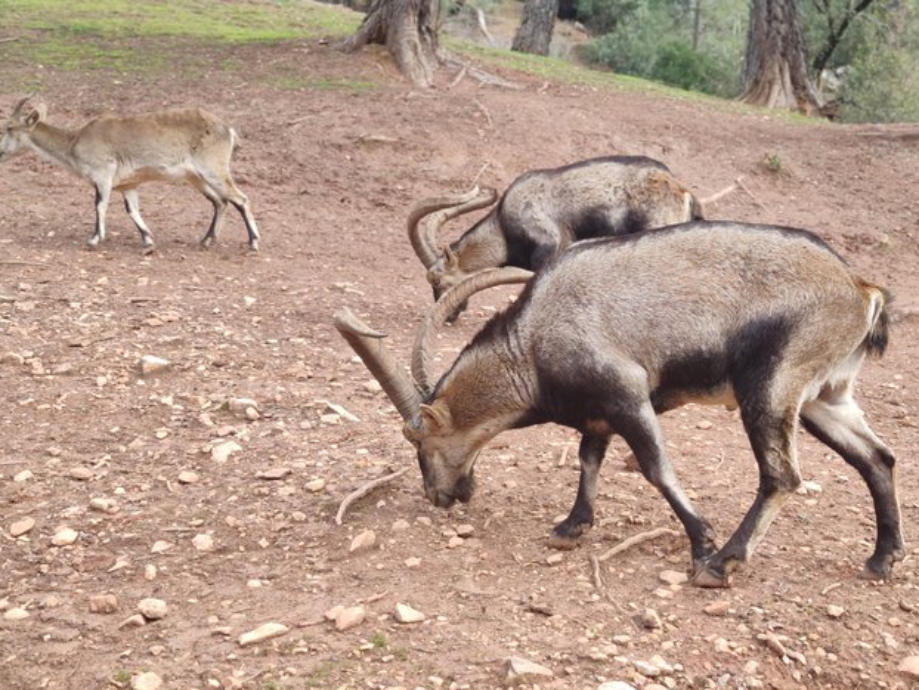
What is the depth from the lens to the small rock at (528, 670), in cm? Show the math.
Opposite edges: (505, 666), (553, 674)
True size parallel to the image plane ≈ 22.1 cm
Apparent size = sqrt((553 - 505)^2 + (674 - 666)^2) = 49 px
Focal length ≈ 1040 px
Distance from the camera = focal length * true size / apparent size = 1040 * 22.1 / 49 = 469.1 cm
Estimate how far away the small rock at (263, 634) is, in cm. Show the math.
Opposite edges: (238, 643), (285, 625)
True size parallel to the image plane ≈ 24.6 cm
Apparent size = sqrt((285 - 238)^2 + (643 - 625)^2) = 50 px
Distance from the camera = focal length * true size / apparent size = 1040 * 24.6 / 50 = 511.7 cm
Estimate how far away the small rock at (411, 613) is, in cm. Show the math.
Opposite edges: (395, 604), (424, 621)
True size parallel to the image plane ≈ 16.8 cm
Apparent size = sqrt((424 - 395)^2 + (621 - 604)^2) = 34 px
Distance from the camera = focal length * true size / apparent size = 1040 * 16.8 / 34 = 513.9 cm
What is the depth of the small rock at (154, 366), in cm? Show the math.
Opposite edges: (137, 367), (170, 361)
True size parallel to the image plane ≈ 25.6 cm
Apparent size = sqrt((170 - 137)^2 + (367 - 361)^2) = 34 px
Distance from the camera = focal length * true size / apparent size = 1040 * 25.6 / 34 = 783.1 cm
